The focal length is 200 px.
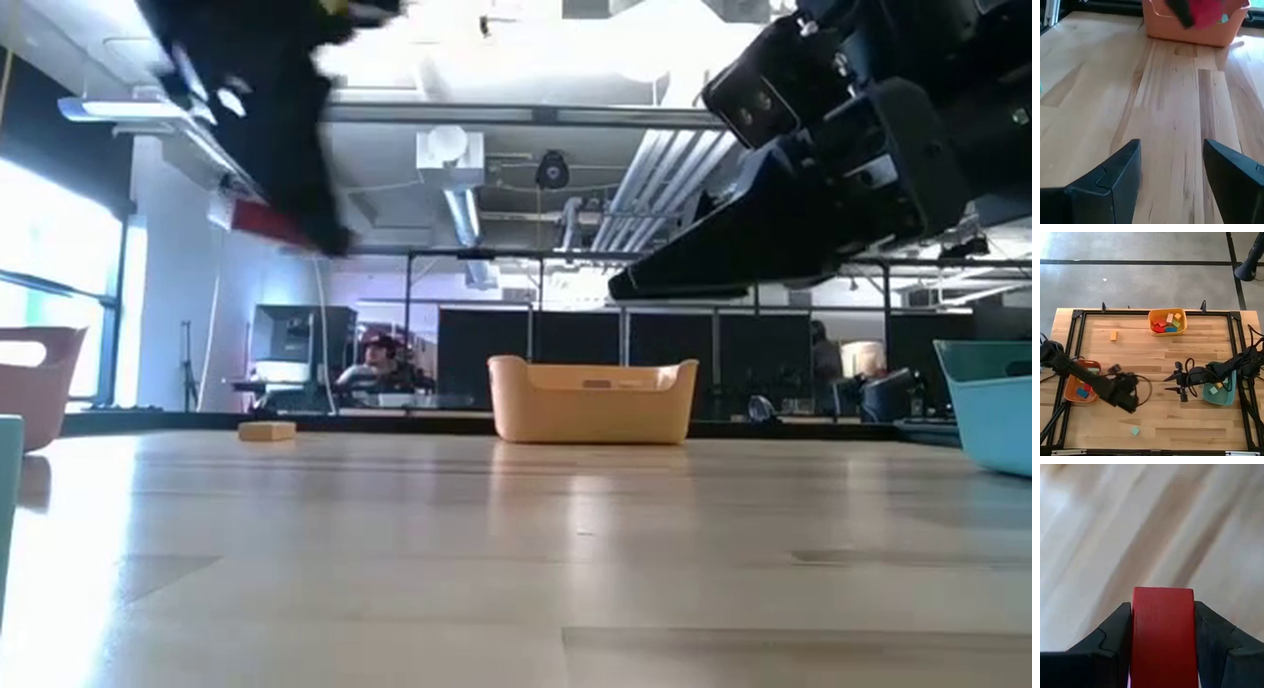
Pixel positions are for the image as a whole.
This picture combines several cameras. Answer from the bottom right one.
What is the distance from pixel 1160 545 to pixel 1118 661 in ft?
0.61

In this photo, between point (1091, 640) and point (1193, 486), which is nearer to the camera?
point (1091, 640)

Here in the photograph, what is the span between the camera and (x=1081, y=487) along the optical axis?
29.5cm

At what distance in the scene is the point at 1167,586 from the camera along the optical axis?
22.7 centimetres

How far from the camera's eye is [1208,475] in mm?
238

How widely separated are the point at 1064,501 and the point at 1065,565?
4.02 inches

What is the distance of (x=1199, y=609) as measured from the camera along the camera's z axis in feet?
0.31

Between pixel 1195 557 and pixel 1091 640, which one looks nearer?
pixel 1091 640

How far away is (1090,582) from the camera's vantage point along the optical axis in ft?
0.85

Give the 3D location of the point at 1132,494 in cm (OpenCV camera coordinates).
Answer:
(-2.6, -10.7, 26.5)

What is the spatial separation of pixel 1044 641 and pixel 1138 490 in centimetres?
23.4

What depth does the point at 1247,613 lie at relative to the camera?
0.650ft

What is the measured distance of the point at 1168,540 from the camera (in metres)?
0.24

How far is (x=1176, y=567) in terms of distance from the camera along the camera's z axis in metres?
0.23

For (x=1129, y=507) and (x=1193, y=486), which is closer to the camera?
(x=1193, y=486)

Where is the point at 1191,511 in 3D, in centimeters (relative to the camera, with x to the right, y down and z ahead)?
(4.5, -7.4, 23.6)

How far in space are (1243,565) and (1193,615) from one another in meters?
0.14
